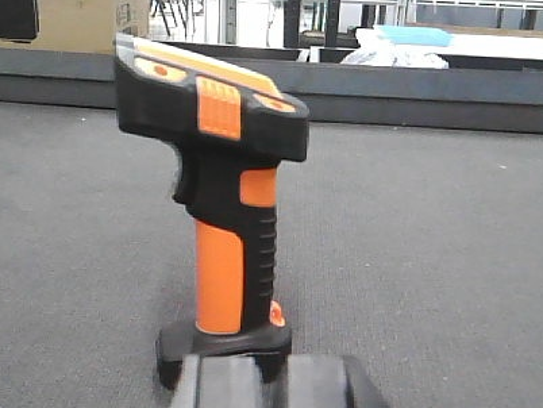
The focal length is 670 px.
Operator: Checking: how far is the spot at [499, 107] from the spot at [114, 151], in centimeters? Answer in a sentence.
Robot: In the real scene, the spot at [499, 107] and the spot at [114, 151] are separated by 53.3 cm, point to point.
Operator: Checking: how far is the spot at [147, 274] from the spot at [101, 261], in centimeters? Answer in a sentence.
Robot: In the real scene, the spot at [147, 274] and the spot at [101, 261] are separated by 4.5 cm, point to point.
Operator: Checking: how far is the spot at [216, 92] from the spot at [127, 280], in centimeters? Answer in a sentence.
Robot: In the real scene, the spot at [216, 92] and the spot at [127, 280] are separated by 22.8 cm, point to point.
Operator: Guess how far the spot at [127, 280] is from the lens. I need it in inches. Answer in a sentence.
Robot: The range from the camera to the spot at [127, 280] is 19.6 in.
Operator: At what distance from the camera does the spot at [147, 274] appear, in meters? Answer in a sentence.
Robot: The estimated depth of the spot at [147, 274] from the camera is 0.507 m.
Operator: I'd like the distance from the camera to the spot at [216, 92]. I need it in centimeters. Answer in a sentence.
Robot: The spot at [216, 92] is at a depth of 31.7 cm.
